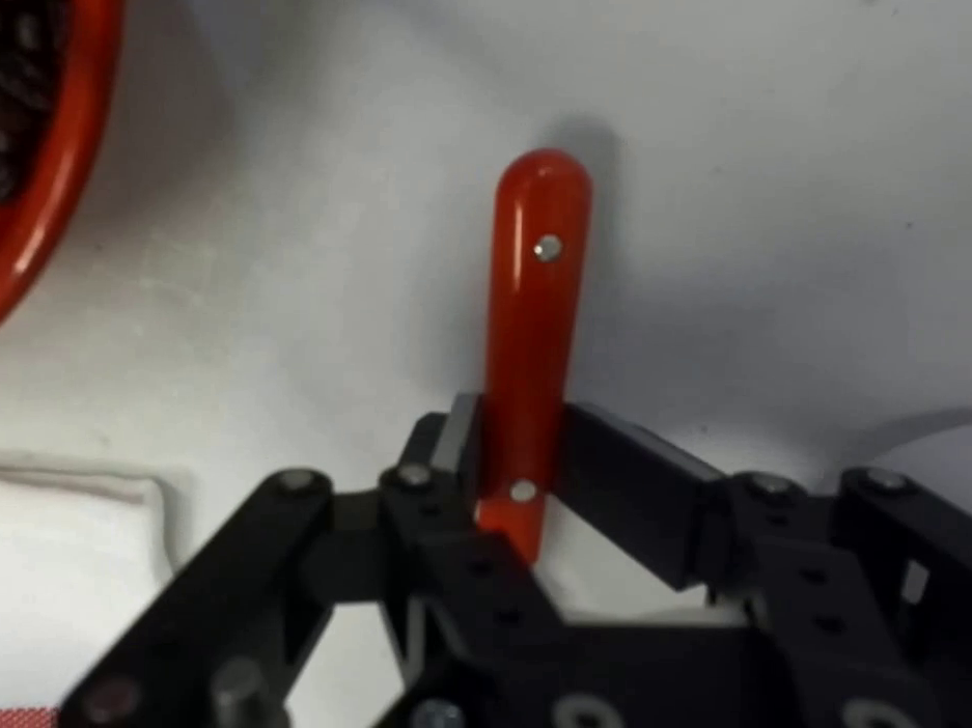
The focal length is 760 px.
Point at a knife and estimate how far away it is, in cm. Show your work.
Position in the image: (530, 335)
Edges: (486, 349), (570, 360)
Size in the image = √((570 − 486)² + (360 − 349)²) = 85 px
True size ≈ 1.7 cm
Depth = focal length × true size ÷ size in the image = 760 × 1.7 ÷ 85 = 15.2 cm
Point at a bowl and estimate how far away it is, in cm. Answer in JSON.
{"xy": [51, 208], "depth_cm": 11.2}
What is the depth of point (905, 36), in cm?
14.0
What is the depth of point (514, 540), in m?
0.103
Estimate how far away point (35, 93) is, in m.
0.148
